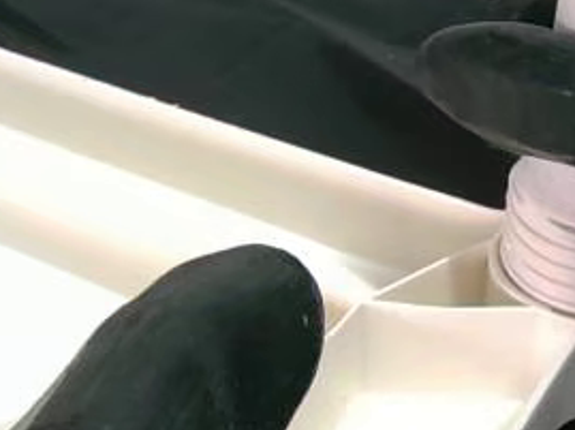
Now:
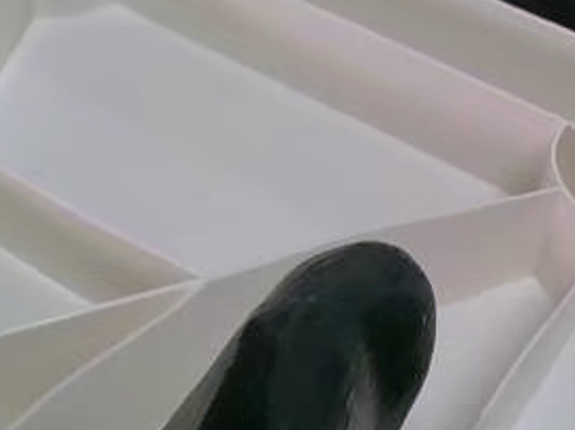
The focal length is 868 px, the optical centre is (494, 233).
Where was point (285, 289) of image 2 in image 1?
on the gripper
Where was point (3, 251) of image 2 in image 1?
out of view
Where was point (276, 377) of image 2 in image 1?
on the gripper
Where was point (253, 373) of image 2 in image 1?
on the gripper
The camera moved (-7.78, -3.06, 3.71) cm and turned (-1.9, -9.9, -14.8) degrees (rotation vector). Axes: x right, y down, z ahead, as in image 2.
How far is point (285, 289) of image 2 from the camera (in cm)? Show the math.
Match in image 1: it moves with the camera, so can't triangulate
Depth ≈ 8.5 cm
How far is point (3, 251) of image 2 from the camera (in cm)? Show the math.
Match in image 1: out of view, so can't triangulate
Depth ≈ 20.3 cm
